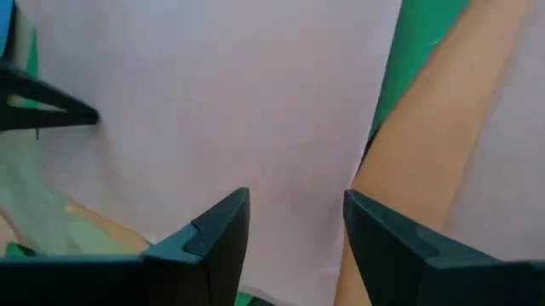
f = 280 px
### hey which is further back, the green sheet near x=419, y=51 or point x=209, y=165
It would be point x=209, y=165.

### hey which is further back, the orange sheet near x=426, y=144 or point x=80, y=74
It would be point x=80, y=74.

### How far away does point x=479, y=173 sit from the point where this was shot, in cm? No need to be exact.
9 cm, roughly.

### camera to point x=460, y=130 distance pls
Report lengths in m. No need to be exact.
Depth: 0.09 m.

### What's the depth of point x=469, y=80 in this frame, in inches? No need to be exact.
4 in.

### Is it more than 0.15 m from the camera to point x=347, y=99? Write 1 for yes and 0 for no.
0

